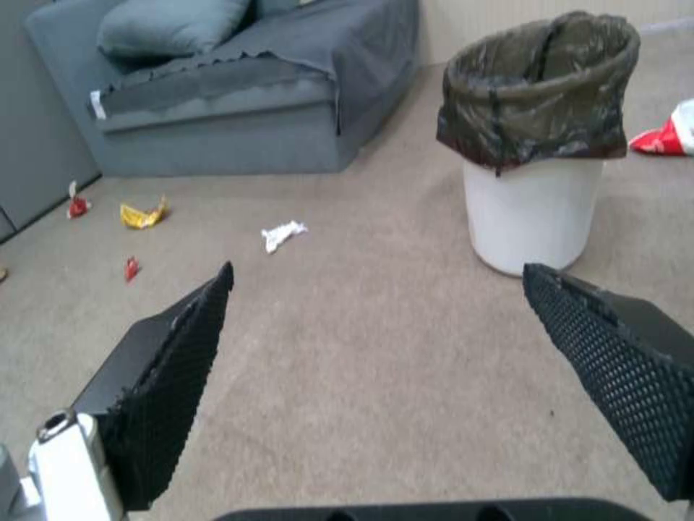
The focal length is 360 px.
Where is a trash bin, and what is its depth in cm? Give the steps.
Pixel: (534, 174)
Edges: (438, 129), (625, 153)
Size in the image = √((625 - 438)² + (153 - 129)²) = 189 px
Real size ≈ 27.0 cm
Depth = focal length × real size / size in the image = 360 × 27.0 / 189 = 51.4 cm
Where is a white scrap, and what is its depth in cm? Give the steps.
Pixel: (283, 235)
Edges: (264, 242), (307, 229)
Size in the image = √((307 - 264)² + (242 - 229)²) = 45 px
Real size ≈ 11.2 cm
Depth = focal length × real size / size in the image = 360 × 11.2 / 45 = 89.6 cm
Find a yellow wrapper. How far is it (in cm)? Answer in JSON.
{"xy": [142, 215], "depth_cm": 124.5}
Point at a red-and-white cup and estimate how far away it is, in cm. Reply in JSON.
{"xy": [76, 206], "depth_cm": 150.6}
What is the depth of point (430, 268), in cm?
70.2
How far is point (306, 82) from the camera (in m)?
1.00
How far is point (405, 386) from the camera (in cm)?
53.1
